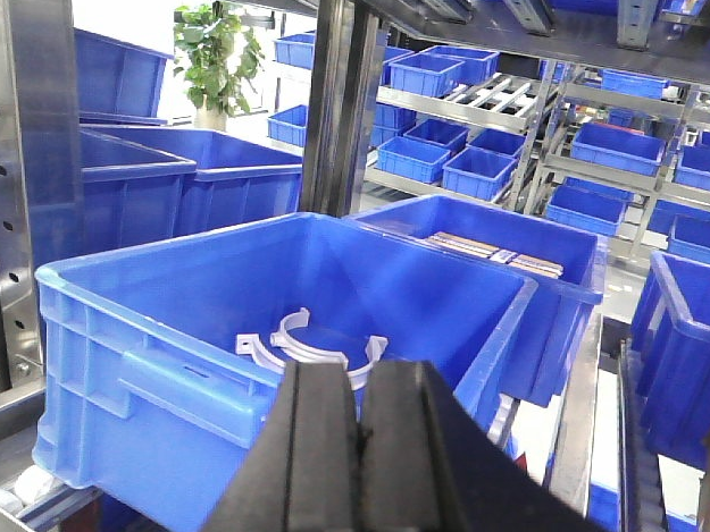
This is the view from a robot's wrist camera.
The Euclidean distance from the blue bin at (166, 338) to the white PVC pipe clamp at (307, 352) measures 35.8 centimeters.
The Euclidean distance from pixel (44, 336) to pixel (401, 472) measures 54.2 centimeters.
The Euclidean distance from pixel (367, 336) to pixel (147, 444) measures 39.6 centimeters.
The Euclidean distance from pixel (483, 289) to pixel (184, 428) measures 41.2 centimeters.
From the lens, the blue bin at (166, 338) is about 35.2 centimeters away.
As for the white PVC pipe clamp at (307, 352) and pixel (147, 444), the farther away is the white PVC pipe clamp at (307, 352).
